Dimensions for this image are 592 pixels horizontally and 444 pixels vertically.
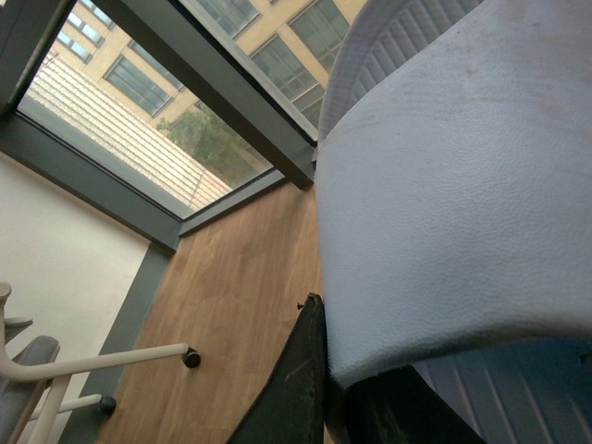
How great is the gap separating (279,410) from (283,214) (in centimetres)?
124.0

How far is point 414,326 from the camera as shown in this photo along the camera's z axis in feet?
0.20

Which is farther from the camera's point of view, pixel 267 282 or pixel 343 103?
pixel 267 282

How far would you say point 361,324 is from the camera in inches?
2.76

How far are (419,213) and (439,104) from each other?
0.03 m

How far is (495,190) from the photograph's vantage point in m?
0.06

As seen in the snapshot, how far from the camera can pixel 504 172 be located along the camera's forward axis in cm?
6.2

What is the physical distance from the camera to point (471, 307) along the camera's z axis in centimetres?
5.8

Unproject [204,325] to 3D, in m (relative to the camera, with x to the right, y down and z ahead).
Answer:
(-0.303, 0.330, 1.235)

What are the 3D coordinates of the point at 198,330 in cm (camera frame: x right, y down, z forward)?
(-32.9, 35.2, 124.9)

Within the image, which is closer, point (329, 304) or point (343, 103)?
point (329, 304)

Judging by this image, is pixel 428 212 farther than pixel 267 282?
No

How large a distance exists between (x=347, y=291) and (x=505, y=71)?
0.05 meters

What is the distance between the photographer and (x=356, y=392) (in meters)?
0.07

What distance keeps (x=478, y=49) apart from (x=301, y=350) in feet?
0.24

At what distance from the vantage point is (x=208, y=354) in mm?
1124

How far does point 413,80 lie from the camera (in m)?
0.08

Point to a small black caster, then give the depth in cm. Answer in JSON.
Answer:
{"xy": [192, 358], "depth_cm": 113.8}
